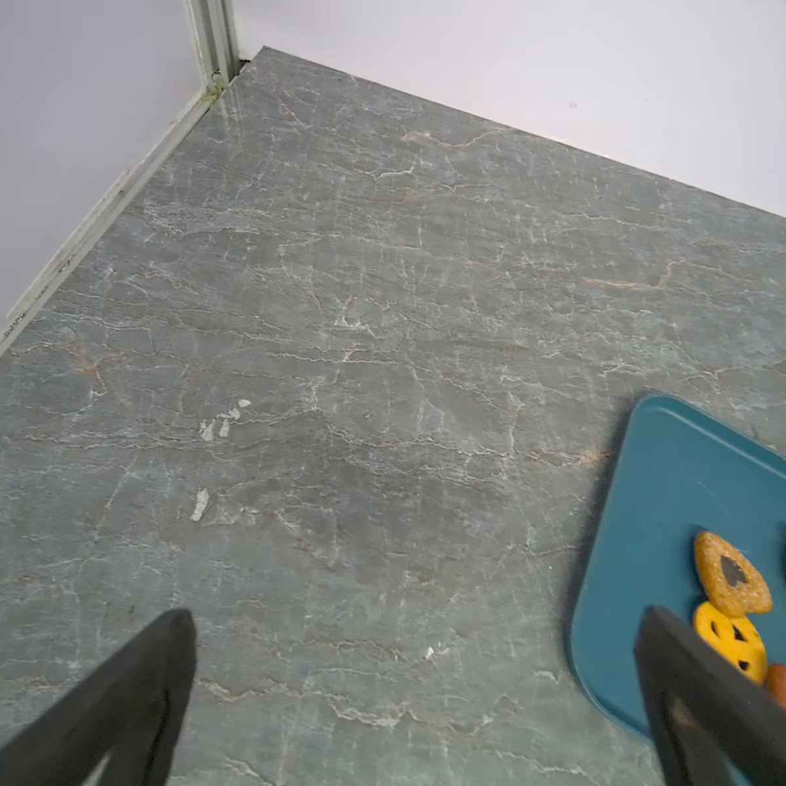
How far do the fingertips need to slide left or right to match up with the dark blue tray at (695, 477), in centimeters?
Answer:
21.5 cm right
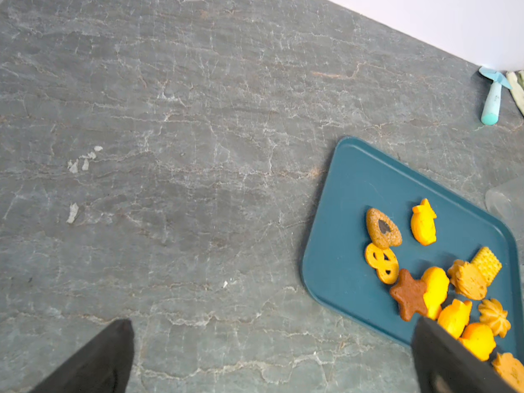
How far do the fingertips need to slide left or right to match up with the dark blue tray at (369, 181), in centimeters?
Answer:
14.2 cm right
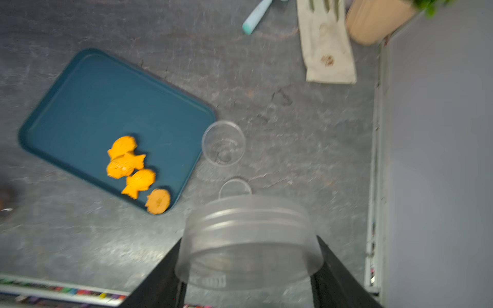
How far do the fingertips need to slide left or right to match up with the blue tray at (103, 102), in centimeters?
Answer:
29.5 cm left
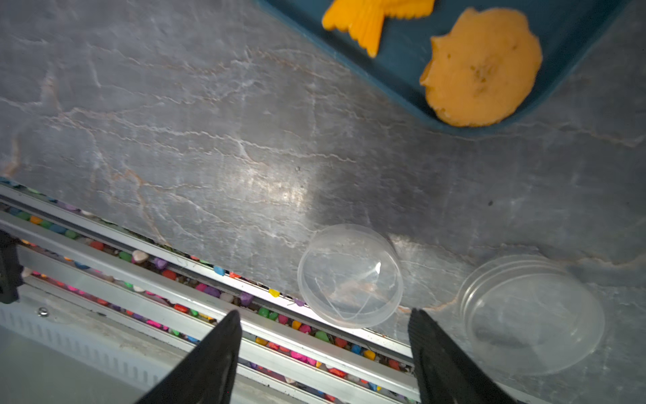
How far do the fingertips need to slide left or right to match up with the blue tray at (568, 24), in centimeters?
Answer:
10.0 cm right
